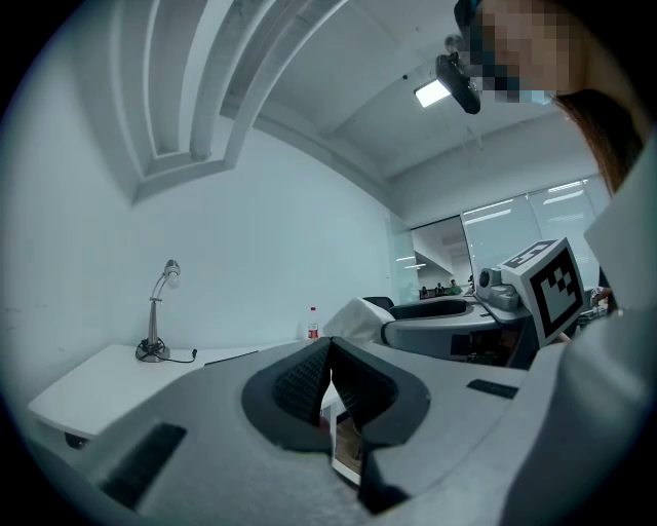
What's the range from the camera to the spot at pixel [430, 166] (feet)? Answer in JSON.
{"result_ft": 7.5}
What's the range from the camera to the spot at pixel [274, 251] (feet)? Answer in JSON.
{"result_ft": 3.2}
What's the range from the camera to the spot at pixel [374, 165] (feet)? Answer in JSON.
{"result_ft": 8.2}
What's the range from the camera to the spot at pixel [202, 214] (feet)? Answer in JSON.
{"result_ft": 2.4}
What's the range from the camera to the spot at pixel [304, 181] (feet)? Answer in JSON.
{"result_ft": 4.1}
